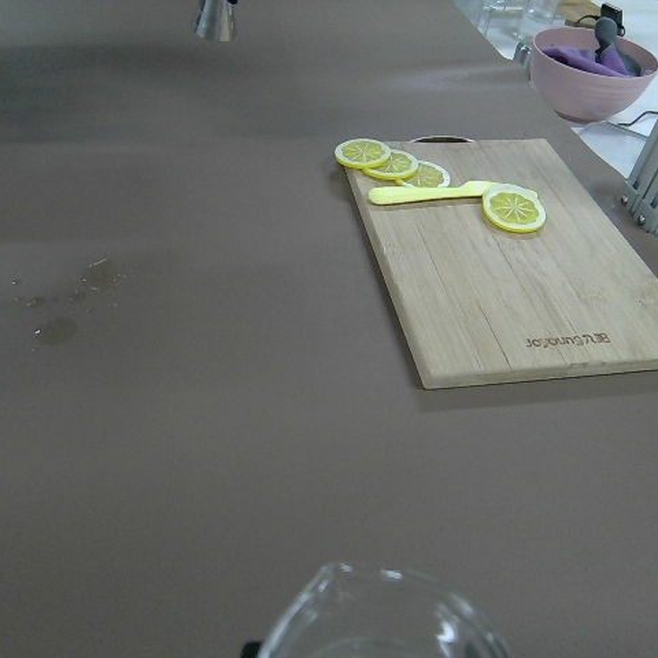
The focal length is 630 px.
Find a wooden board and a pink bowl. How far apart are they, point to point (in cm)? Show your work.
Wooden board: at (558, 300), depth ≈ 52.3 cm
Pink bowl: at (586, 96), depth ≈ 95.6 cm
Offset across the image ≈ 38.6 cm
Depth offset = 95.6 − 52.3 = 43.3 cm
Distance = √(offset across the image² + depth offset²) = √(38.6² + 43.3²) = 58.0 cm
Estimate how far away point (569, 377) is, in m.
0.49
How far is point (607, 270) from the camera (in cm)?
55.6
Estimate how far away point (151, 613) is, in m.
0.34
